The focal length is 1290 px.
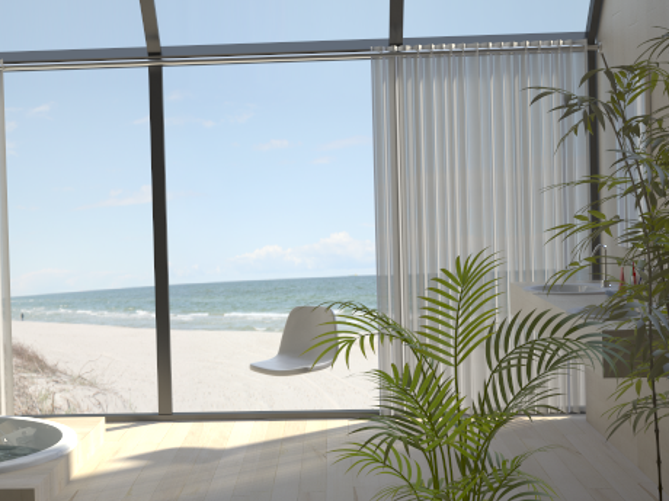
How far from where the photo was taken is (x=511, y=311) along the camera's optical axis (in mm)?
7155

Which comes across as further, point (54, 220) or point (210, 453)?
point (54, 220)

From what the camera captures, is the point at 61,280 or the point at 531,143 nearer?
the point at 531,143

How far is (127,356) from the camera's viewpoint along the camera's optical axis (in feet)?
57.3

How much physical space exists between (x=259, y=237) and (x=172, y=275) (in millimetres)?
1303

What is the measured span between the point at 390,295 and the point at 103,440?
1781 millimetres

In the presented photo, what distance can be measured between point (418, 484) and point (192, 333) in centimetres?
1419

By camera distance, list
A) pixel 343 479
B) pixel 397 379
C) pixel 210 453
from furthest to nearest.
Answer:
pixel 210 453, pixel 343 479, pixel 397 379

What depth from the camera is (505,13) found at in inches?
677

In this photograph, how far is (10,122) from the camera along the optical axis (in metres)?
16.9

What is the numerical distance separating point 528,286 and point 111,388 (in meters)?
11.6

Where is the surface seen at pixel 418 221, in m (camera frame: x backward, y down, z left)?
(-7.27, -0.16, -0.47)

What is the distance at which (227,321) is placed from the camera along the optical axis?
1766cm

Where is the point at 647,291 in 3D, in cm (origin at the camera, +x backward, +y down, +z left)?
(-361, 11, -86)

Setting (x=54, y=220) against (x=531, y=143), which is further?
(x=54, y=220)

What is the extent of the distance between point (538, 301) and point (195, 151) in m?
11.8

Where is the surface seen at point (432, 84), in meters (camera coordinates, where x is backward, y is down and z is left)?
(-7.17, -0.92, -0.54)

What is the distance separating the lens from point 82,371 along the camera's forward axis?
17323mm

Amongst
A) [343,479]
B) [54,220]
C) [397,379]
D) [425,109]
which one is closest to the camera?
[397,379]

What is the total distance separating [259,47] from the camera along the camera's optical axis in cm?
731

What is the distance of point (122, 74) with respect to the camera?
17.3 meters

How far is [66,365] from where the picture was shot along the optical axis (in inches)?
679

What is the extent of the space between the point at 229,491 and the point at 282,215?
1207 centimetres
